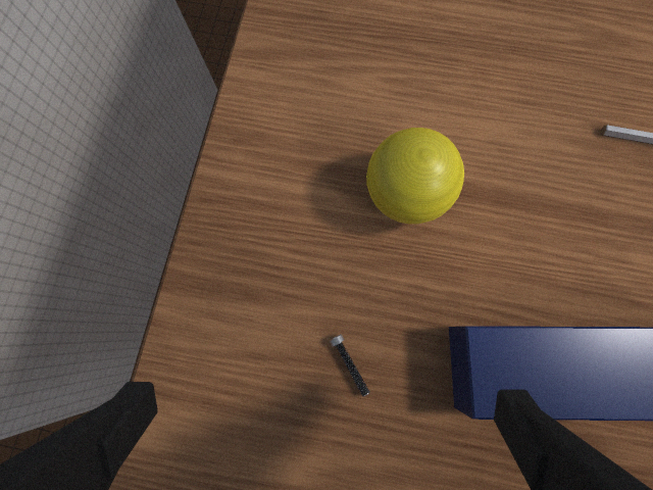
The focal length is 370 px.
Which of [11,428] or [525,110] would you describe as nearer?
[525,110]

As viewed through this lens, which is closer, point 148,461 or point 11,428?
point 148,461

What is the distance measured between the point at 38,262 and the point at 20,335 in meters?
0.093

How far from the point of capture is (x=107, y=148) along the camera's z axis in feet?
1.804

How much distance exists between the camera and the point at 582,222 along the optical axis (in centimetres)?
17.0

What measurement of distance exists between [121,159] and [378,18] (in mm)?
529

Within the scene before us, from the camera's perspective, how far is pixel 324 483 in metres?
0.146

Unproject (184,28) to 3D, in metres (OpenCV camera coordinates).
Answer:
(-0.270, -0.412, 0.694)

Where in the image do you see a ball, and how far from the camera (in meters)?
(415, 176), 0.135 meters

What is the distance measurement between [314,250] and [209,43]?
95.4 cm

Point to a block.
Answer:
[555,370]

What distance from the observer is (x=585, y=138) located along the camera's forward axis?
179 millimetres

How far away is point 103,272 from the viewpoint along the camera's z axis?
0.594m

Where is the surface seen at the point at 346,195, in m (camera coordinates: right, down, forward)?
(0.009, -0.024, 0.174)

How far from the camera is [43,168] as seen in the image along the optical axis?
446mm

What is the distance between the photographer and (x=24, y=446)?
2.339 feet

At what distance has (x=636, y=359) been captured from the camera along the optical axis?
0.135 m

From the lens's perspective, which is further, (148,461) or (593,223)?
(593,223)

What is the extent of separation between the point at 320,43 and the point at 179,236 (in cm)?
12.5

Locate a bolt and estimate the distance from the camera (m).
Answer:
(350,364), 0.152 m
